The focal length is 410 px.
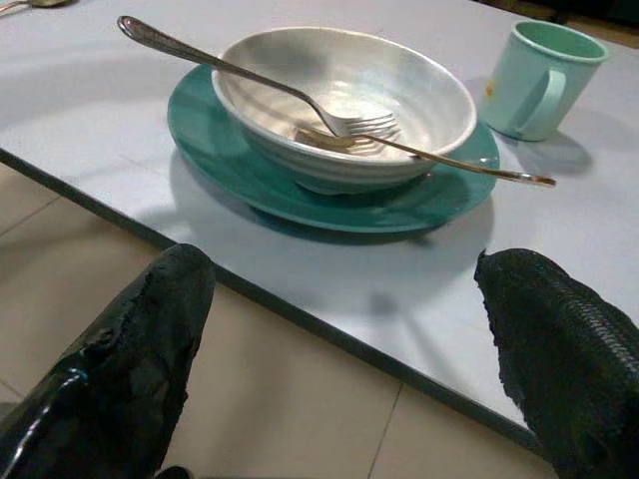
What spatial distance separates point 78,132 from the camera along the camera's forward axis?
0.277m

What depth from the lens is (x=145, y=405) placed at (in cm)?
6.6

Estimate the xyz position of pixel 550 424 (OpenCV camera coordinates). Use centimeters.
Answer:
(4.1, 3.4, 7.1)

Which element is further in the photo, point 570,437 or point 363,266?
point 363,266

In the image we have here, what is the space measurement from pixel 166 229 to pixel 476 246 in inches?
7.45

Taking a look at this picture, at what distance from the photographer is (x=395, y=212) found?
0.246m

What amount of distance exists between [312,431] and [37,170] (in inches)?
28.79

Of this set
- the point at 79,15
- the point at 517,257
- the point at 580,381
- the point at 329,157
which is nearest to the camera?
the point at 580,381

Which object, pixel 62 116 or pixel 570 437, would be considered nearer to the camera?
pixel 570 437

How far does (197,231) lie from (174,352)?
16.5 centimetres

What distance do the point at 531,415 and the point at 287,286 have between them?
15.1cm

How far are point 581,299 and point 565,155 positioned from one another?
335mm

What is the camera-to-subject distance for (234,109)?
8.33 inches

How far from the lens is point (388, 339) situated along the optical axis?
20.5 centimetres

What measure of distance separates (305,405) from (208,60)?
2.507ft

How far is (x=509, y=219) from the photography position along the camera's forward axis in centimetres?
27.8

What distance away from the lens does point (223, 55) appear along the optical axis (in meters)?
0.241

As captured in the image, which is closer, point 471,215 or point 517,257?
point 517,257

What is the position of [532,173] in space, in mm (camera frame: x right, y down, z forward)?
(171, -50, 324)

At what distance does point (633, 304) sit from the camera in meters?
0.242

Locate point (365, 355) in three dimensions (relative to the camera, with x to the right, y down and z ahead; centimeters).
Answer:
(2.3, 6.1, 20.4)

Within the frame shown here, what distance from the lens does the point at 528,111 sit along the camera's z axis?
1.107 feet

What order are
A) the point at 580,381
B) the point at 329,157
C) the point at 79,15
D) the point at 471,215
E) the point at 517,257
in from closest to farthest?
the point at 580,381 < the point at 517,257 < the point at 329,157 < the point at 471,215 < the point at 79,15
